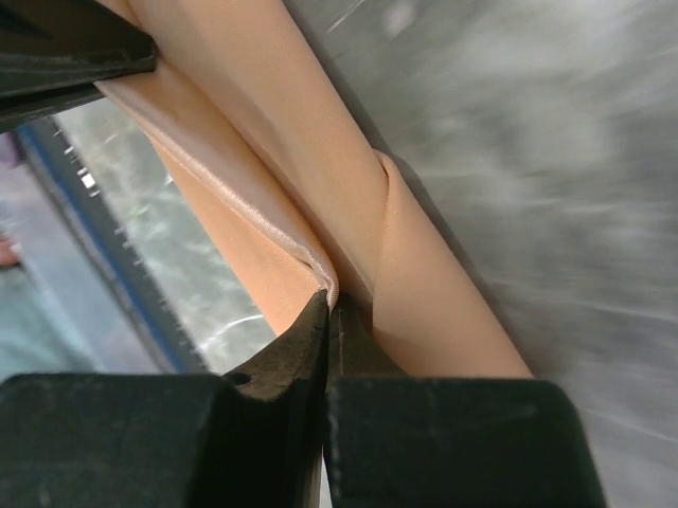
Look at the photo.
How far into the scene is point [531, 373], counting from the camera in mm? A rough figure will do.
~115 mm.
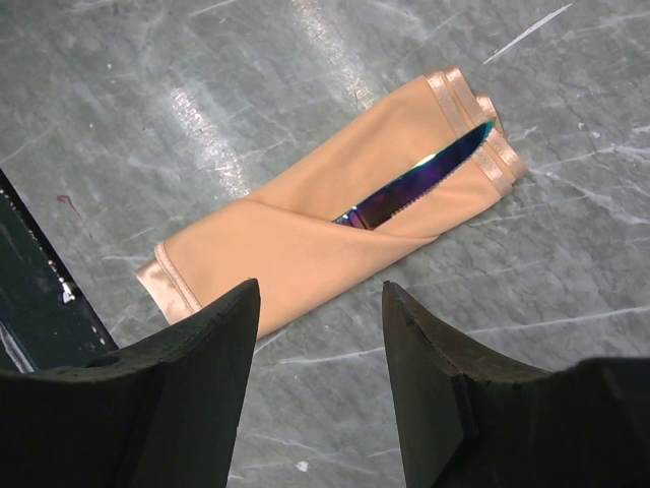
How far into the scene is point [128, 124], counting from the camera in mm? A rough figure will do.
~287 mm.
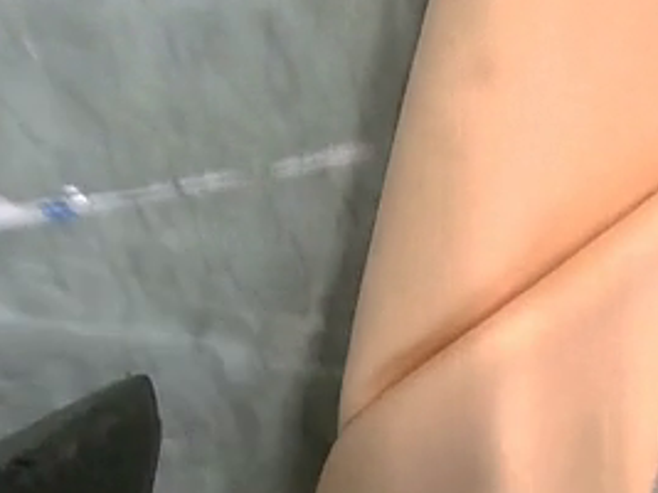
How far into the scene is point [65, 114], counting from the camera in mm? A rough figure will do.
~176 mm.
